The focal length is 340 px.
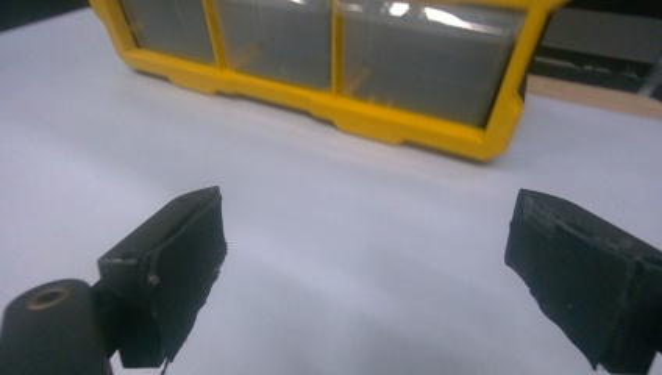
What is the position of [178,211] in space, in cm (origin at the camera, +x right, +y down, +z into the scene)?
(-3.5, 0.6, 7.8)

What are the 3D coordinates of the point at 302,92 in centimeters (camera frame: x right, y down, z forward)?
(-2.4, -8.0, 28.9)

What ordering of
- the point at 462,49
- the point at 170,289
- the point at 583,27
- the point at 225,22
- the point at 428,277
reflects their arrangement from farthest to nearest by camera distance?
1. the point at 583,27
2. the point at 225,22
3. the point at 462,49
4. the point at 428,277
5. the point at 170,289

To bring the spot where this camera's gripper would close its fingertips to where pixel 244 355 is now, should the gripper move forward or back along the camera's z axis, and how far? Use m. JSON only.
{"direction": "forward", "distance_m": 0.044}

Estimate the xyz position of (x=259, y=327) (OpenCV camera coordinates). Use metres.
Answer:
(-0.035, 0.069, 0.166)

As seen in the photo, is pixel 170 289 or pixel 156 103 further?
pixel 156 103

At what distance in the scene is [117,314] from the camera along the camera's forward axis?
2.46 inches

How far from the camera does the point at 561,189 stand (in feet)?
0.768

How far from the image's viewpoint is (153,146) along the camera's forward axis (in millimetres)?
277

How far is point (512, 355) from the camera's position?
0.507ft

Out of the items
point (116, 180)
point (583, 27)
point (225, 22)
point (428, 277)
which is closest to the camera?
point (428, 277)

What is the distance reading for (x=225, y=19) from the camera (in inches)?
11.27

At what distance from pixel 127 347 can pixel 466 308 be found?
0.509 feet

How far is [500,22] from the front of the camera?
0.192 metres

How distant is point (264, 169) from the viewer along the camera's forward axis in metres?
0.254

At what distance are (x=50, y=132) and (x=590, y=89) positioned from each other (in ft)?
1.816

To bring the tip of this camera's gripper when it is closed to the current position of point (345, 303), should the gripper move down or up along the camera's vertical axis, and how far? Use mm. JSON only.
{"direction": "down", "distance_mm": 54}

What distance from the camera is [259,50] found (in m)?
0.292

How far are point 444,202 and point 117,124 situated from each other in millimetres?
285

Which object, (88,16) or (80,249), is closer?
(80,249)

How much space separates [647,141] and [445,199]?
0.193m

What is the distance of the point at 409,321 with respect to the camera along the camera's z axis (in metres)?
0.167

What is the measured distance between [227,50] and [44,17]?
1.397 ft

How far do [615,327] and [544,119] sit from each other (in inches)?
11.44

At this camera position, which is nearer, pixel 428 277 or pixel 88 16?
pixel 428 277

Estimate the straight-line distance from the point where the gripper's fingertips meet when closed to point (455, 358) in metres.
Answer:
0.096

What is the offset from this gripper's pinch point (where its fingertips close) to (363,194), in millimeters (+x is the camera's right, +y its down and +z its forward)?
(14, -1, 121)
